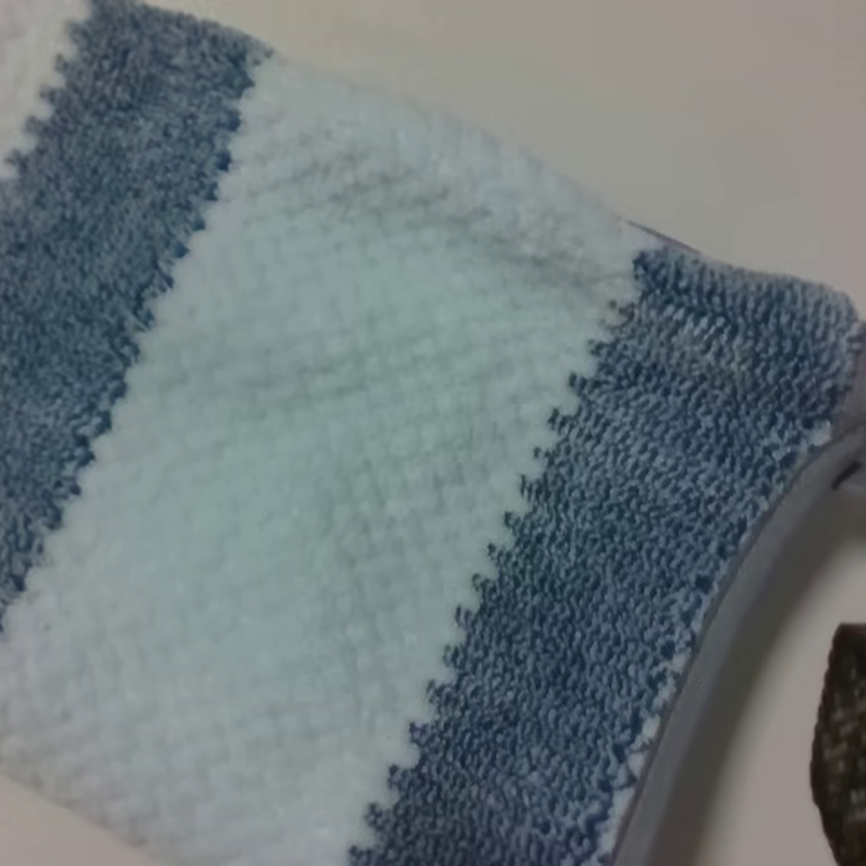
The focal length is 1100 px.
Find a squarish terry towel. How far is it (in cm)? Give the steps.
Location: (331, 477)
Opposite edges: (69, 805), (385, 98)
Apparent span = √((385 - 69)² + (805 - 98)²) = 774 px
True span ≈ 16.3 cm
Depth = focal length × true span / apparent span = 1100 × 16.3 / 774 = 23.2 cm
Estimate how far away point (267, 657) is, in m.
0.225
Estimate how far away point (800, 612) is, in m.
0.256
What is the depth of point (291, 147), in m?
0.236
